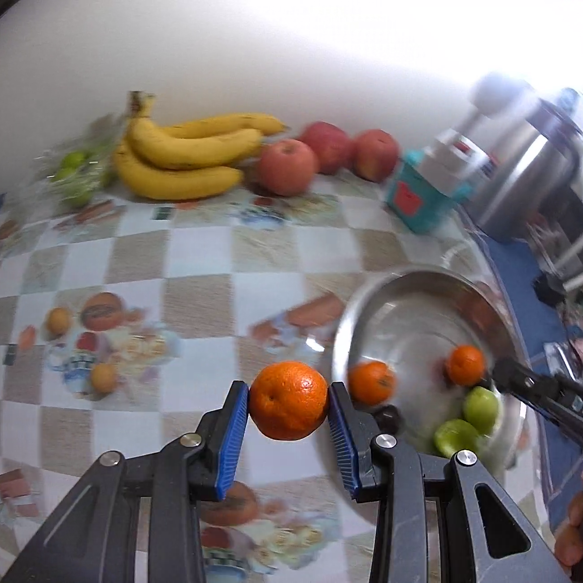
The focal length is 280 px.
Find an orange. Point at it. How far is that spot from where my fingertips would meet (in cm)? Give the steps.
Where the fingertips would meet: at (284, 387), depth ≈ 13.1 cm
Orange: at (287, 399), depth ≈ 10.7 cm
Forward = object depth - fingertip depth = 10.7 - 13.1 = -2.4 cm
Right of the fingertips ≈ 0.2 cm
Down from the fingertips ≈ -0.1 cm
Distance = sqrt(forward^2 + right^2 + down^2) = sqrt((-2.4)^2 + 0.2^2 + (-0.1)^2) = 2.4 cm
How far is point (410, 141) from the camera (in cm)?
37.6
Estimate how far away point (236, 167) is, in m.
0.305
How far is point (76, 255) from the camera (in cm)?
24.0
